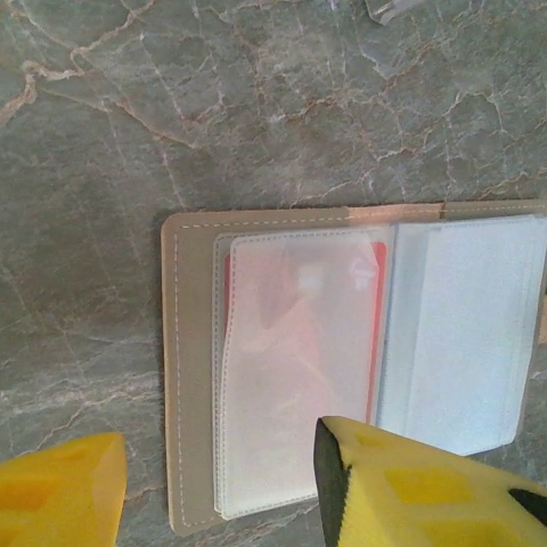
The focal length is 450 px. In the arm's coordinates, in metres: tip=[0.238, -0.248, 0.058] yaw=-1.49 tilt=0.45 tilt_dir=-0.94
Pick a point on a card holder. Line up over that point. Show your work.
Card holder: at (303, 291)
Spot straight below the gripper: (163, 361)
Offset right in the image ≈ 0.042 m
Offset up in the image ≈ 0.020 m
Image right, in the arm's axes = (cos(yaw), sin(yaw)) = (cos(-1.49), sin(-1.49)) = (0.081, -0.997)
Image up, in the arm's axes = (-sin(yaw), cos(yaw)) = (0.997, 0.081)
Move = offset right × image right + offset up × image up = 0.042 × (0.081, -0.997) + 0.020 × (0.997, 0.081) = (0.023, -0.040) m
Goal = tip + move = (0.238, -0.248) + (0.023, -0.040) = (0.261, -0.288) m
Length of the move = √(0.023² + (-0.040)²) = 0.046 m
Lined up already (within 0.02 m)? 0.046 ≥ 0.02, so no
